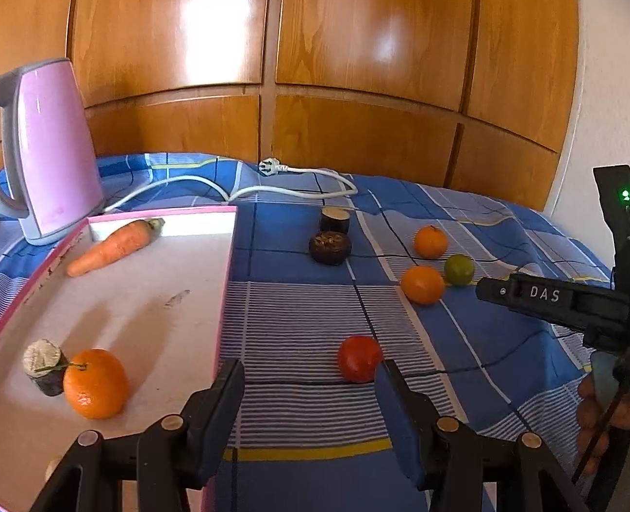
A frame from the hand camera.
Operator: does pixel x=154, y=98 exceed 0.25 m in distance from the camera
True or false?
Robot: True.
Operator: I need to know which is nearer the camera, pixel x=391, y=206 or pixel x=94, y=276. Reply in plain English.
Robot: Pixel x=94, y=276 is the nearer one.
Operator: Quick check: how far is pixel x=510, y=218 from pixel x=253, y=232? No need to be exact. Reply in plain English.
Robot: It's about 0.44 m.
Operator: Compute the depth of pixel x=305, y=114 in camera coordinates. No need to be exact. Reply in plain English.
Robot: Estimated at 0.49 m.
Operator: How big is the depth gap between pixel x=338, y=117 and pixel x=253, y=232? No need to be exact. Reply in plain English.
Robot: Pixel x=338, y=117 sits 0.18 m further back.
